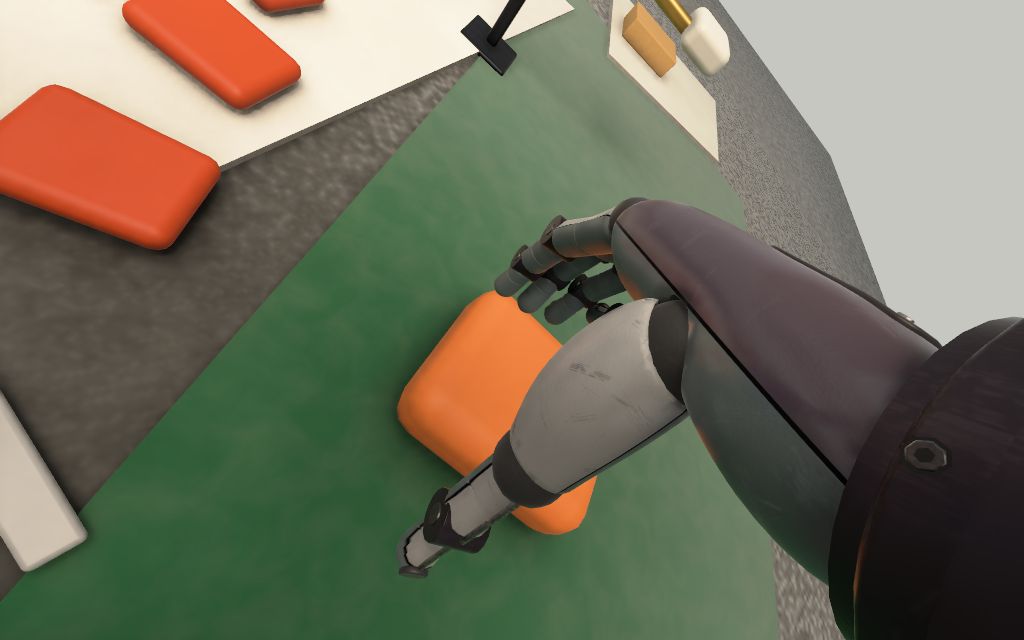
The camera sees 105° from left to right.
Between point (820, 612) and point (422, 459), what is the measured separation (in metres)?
0.812

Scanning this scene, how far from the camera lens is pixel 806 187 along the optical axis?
2.094 m

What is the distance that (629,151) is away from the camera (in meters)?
0.932

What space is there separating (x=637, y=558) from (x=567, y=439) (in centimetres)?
51.4

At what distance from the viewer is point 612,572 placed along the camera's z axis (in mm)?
471

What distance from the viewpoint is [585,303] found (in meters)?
0.219

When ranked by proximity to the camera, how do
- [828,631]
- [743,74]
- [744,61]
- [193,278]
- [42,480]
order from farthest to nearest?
[744,61] > [743,74] > [828,631] > [193,278] > [42,480]

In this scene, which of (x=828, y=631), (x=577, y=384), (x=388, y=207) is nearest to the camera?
(x=577, y=384)

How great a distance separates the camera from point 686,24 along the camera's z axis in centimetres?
62.1

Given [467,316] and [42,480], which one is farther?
[467,316]

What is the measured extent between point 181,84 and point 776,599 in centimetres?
104.1

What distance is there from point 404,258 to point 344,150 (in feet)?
0.489

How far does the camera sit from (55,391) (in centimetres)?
26.5

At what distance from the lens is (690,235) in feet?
0.299

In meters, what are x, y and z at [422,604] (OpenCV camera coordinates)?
(-0.077, 0.244, 0.342)

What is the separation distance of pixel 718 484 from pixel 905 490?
734 millimetres

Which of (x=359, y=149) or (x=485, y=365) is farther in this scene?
(x=359, y=149)

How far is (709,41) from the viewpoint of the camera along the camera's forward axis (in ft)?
1.971

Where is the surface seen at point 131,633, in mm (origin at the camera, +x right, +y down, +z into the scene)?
(-233, 192, 244)

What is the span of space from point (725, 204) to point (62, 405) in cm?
139.0

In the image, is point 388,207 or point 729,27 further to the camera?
point 729,27

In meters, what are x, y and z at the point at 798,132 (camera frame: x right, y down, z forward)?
(1.889, -1.236, 2.628)

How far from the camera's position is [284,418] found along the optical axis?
33.2cm
